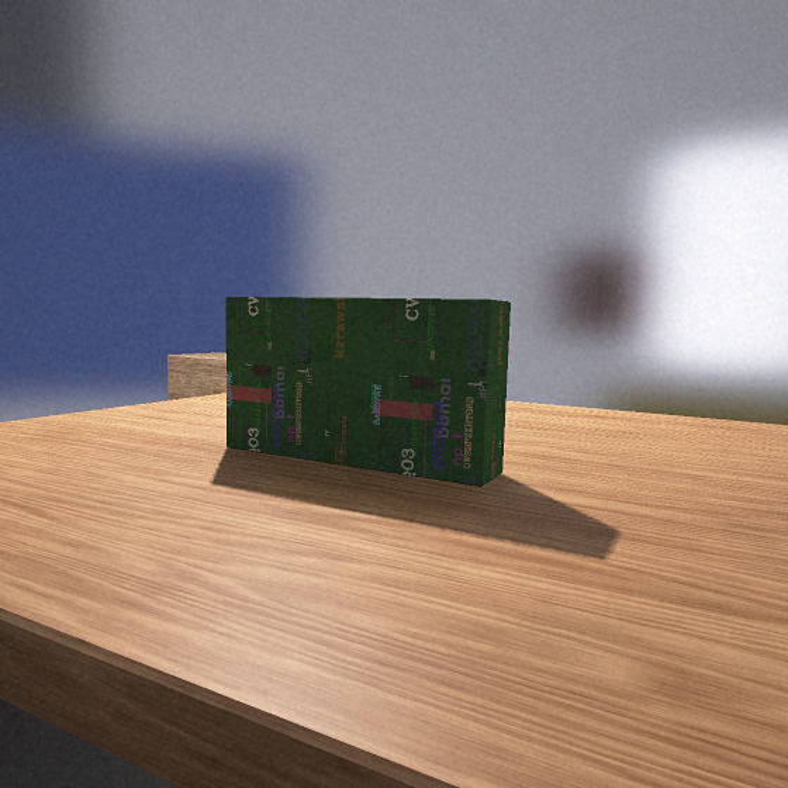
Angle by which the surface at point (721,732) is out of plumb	90°
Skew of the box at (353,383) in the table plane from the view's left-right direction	28°
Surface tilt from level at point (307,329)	90°
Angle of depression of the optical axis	7°
